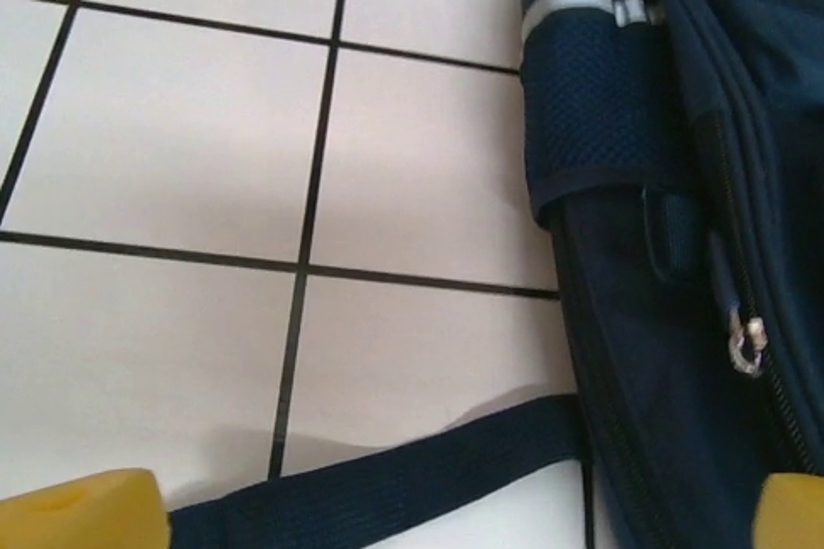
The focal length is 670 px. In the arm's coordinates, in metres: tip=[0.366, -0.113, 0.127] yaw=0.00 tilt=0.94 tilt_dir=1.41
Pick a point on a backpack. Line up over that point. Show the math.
Backpack: pixel (758, 78)
Where the gripper would land: (374, 548)
Offset right in the picture ≈ 0.103 m
Offset up in the picture ≈ 0.130 m
Picture right, in the arm's axes = (cos(yaw), sin(yaw)) = (cos(0.00), sin(0.00)) = (1.000, 0.000)
Picture up, in the arm's axes = (-sin(yaw), cos(yaw)) = (0.000, 1.000)
Move = offset right · picture right + offset up · picture up = 0.103 · (1.000, 0.000) + 0.130 · (0.000, 1.000) = (0.103, 0.130) m
Goal = tip + move = (0.366, -0.113) + (0.103, 0.130) = (0.469, 0.017) m
Length of the move = √(0.103² + 0.130²) = 0.166 m
Lined up to begin with (within 0.02 m)? 0.166 ≥ 0.02, so no
